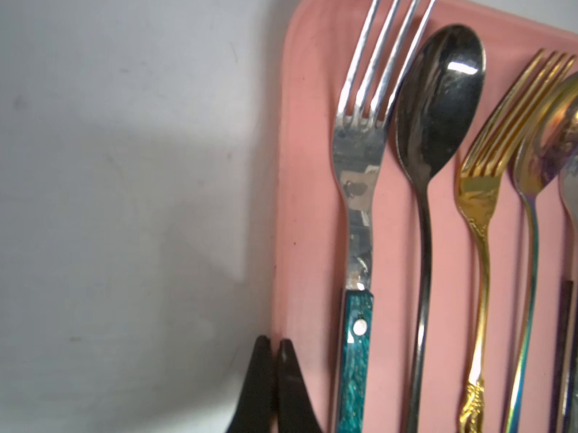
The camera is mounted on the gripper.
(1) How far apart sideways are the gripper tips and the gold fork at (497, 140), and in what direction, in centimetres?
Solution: Roughly 11.1 cm to the right for the gold fork at (497, 140).
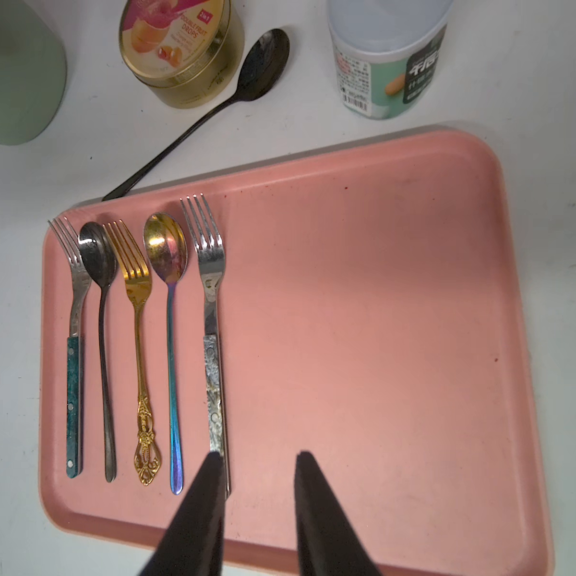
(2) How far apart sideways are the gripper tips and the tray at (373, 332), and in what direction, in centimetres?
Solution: Roughly 7.9 cm to the right for the tray at (373, 332).
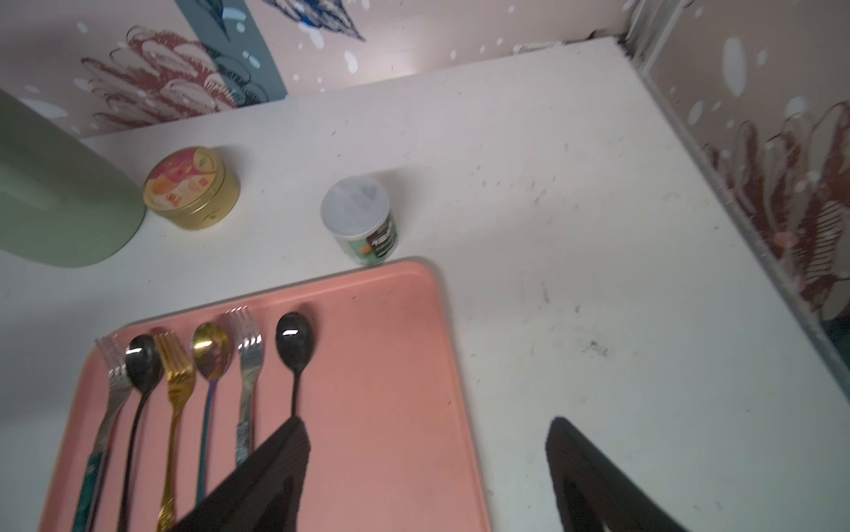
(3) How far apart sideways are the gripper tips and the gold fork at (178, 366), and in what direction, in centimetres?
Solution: Roughly 25.9 cm to the left for the gold fork at (178, 366).
